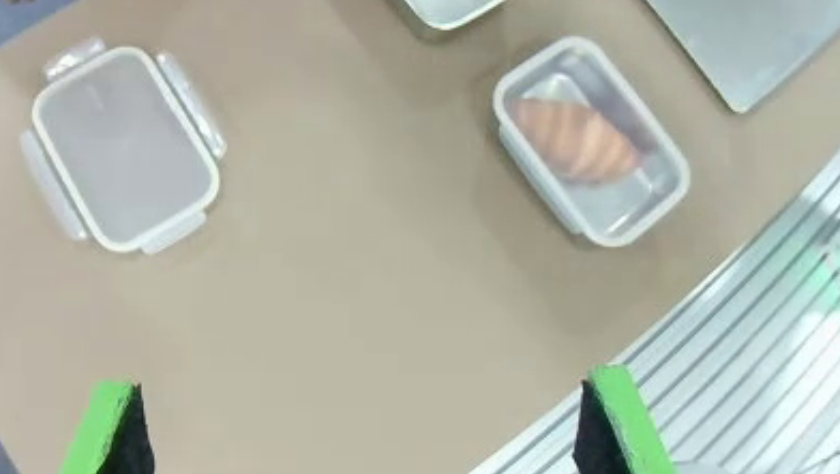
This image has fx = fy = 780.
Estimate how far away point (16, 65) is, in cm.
72.1
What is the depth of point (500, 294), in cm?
70.9
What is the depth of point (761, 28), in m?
0.828
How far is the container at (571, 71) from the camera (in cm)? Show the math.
Real size ≈ 19.5 cm
Edge pixels: (524, 62), (652, 227)
Size in the image = √((652 - 524)² + (227 - 62)²) = 209 px
Depth = focal length · real size / size in the image = 780 · 19.5 / 209 = 72.8 cm
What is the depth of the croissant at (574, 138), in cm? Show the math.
Real size ≈ 11.3 cm
Edge pixels: (535, 99), (615, 179)
Size in the image = √((615 - 535)² + (179 - 99)²) = 113 px
Depth = focal length · real size / size in the image = 780 · 11.3 / 113 = 78.0 cm
